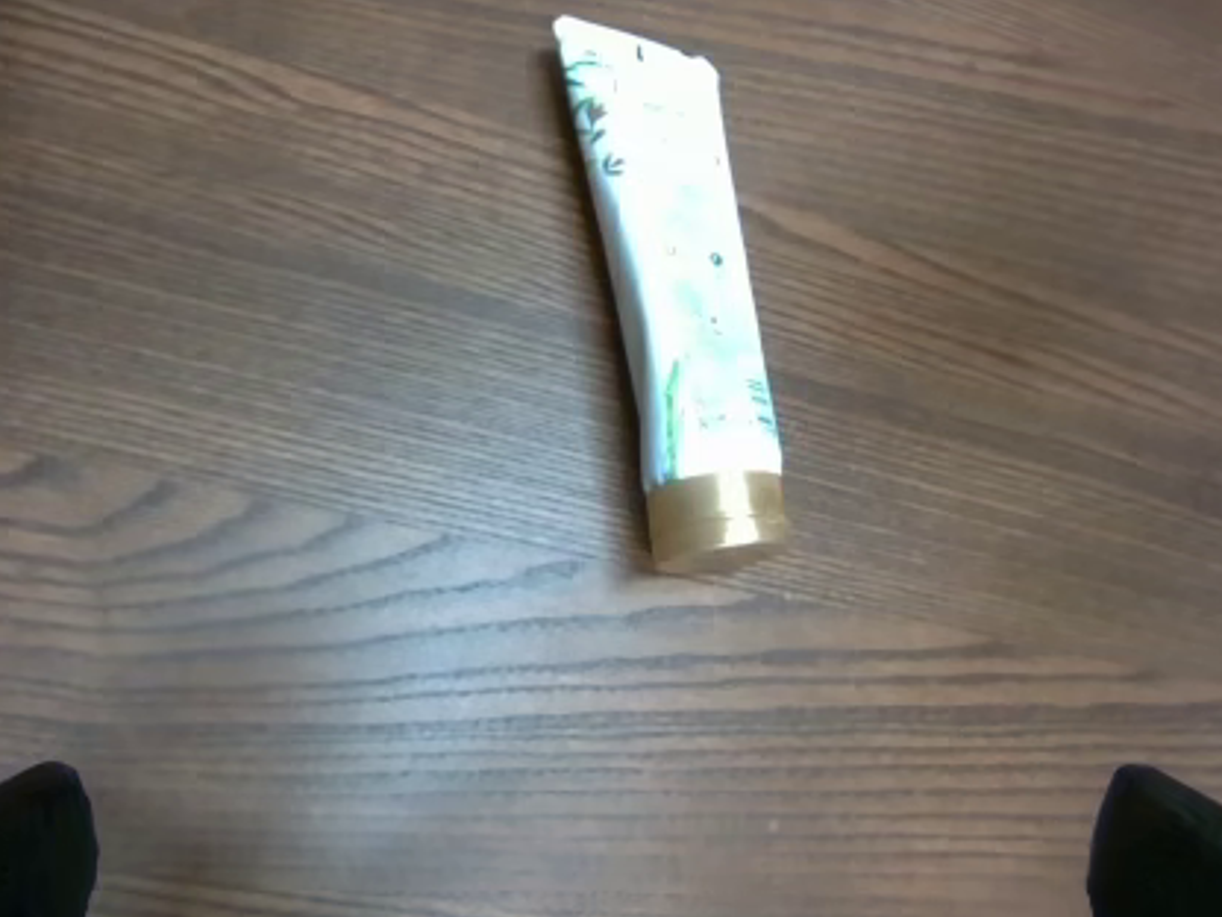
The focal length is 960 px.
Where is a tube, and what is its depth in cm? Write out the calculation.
Position in the image: (641, 86)
Edge pixels: (617, 299), (747, 274)
Apparent size = √((747 − 617)² + (299 − 274)²) = 132 px
Physical size ≈ 4.9 cm
Distance = focal length × physical size ÷ apparent size = 960 × 4.9 ÷ 132 = 35.6 cm
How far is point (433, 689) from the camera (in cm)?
32.1
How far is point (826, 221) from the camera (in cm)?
40.1
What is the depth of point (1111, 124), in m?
0.455
